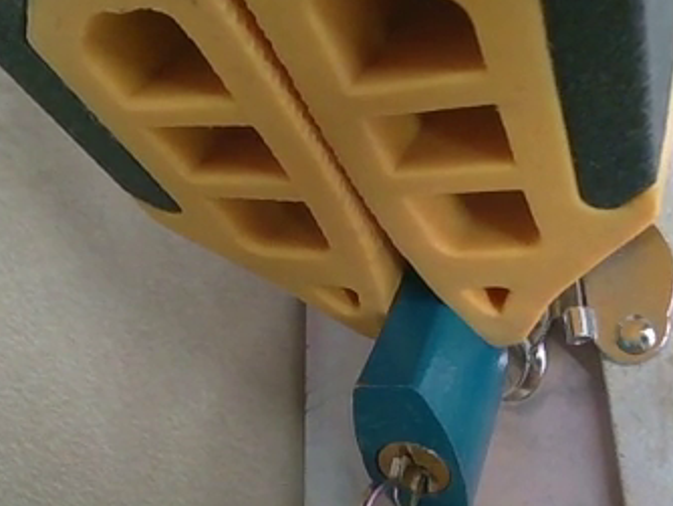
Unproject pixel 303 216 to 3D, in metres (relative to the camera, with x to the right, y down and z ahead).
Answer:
(-0.004, -0.004, 0.086)

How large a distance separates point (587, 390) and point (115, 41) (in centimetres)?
7.8

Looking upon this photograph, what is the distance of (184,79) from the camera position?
7.2cm

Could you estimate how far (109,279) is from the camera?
0.144 meters

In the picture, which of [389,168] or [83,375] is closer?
[389,168]

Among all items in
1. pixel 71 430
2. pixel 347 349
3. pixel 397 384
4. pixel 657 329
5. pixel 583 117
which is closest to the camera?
pixel 583 117

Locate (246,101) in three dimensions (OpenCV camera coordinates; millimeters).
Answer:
(-8, -13, 68)

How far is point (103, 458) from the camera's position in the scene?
13.2 centimetres

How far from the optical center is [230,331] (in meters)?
0.157

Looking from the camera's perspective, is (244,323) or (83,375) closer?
(83,375)

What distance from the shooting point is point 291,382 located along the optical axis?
0.531ft

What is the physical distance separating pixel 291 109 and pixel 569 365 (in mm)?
65

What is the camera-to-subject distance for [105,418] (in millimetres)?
135

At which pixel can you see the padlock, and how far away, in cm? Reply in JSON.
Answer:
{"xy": [422, 384], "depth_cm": 8.1}

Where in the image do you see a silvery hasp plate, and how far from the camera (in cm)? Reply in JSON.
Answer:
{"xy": [629, 303], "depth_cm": 10.4}

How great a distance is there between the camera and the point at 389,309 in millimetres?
88

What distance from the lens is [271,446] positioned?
6.04 inches

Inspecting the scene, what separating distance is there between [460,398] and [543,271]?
0.018 m
